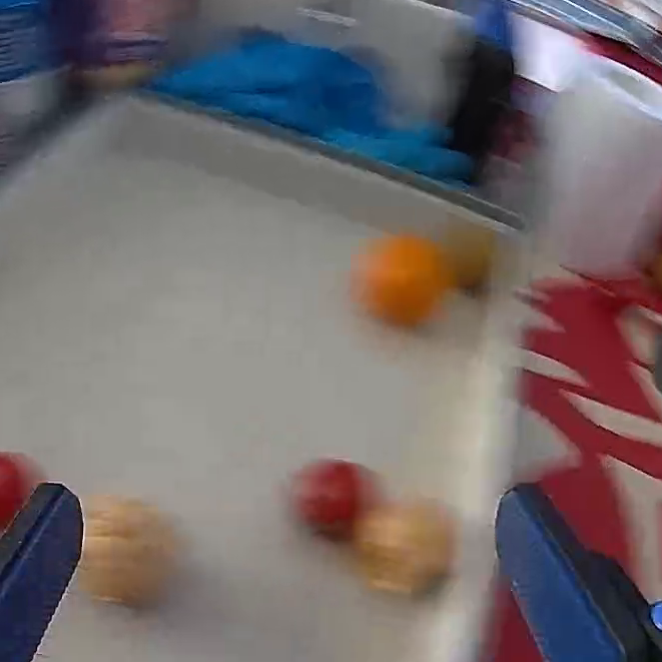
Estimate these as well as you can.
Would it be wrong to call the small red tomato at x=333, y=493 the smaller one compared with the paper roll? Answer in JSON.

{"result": "no"}

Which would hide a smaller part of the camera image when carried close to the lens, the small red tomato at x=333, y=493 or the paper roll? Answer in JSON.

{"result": "the small red tomato"}

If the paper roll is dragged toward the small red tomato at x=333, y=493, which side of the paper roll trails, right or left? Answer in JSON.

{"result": "right"}

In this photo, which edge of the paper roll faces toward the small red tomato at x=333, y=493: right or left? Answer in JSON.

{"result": "left"}

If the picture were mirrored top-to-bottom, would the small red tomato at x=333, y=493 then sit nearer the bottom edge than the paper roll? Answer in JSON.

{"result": "no"}

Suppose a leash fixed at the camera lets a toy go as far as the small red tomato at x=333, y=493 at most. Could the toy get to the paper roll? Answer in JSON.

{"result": "no"}

